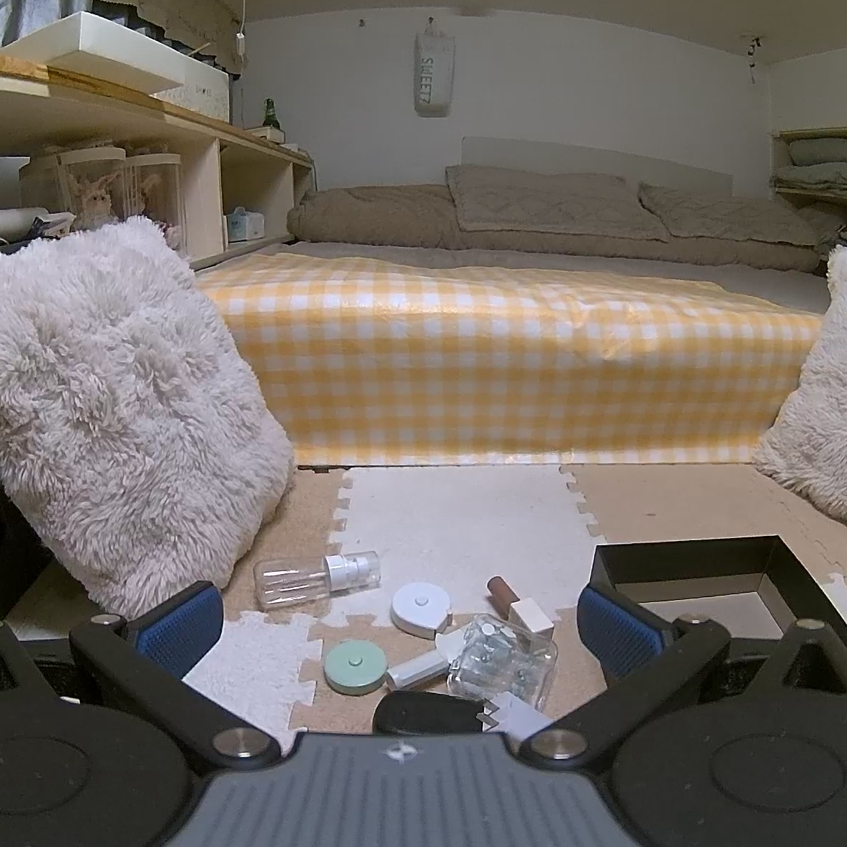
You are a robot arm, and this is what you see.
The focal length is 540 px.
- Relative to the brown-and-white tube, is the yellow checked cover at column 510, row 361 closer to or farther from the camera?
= farther
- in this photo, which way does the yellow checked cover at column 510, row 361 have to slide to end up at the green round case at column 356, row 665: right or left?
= left
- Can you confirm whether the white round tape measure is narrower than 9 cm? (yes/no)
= yes
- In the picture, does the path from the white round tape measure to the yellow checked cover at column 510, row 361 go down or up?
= up
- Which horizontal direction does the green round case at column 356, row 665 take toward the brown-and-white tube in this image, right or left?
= right
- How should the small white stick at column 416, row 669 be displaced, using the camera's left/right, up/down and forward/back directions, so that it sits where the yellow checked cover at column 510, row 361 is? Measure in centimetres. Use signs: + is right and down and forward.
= [11.7, -26.9, 24.4]
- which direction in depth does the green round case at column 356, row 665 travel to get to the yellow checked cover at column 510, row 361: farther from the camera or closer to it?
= farther
